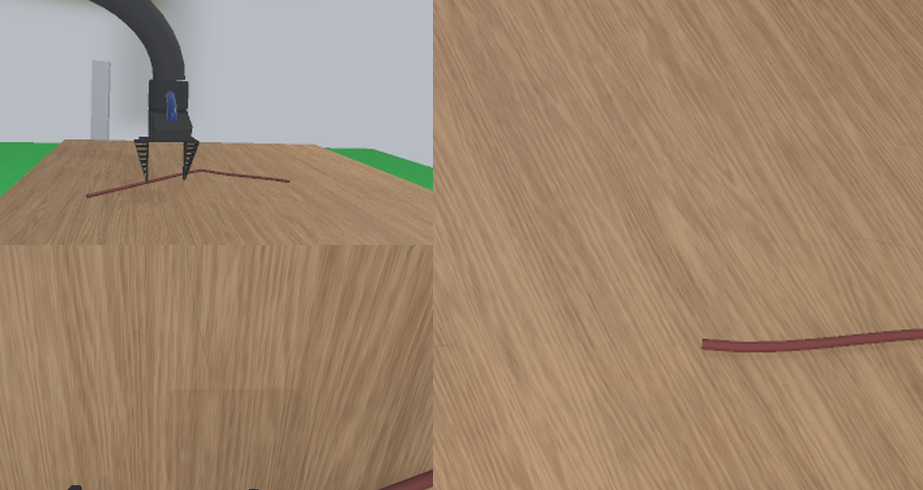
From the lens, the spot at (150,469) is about 16.6 centimetres away.
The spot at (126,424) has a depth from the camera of 15.5 centimetres.
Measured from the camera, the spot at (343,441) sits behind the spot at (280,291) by 2.9 centimetres.
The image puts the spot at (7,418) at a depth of 15.1 centimetres.
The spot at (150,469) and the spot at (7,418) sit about 7.0 centimetres from each other.
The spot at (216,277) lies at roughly 13.1 centimetres from the camera.
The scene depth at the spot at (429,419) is 16.0 centimetres.
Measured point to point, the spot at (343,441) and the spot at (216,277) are 9.4 centimetres apart.
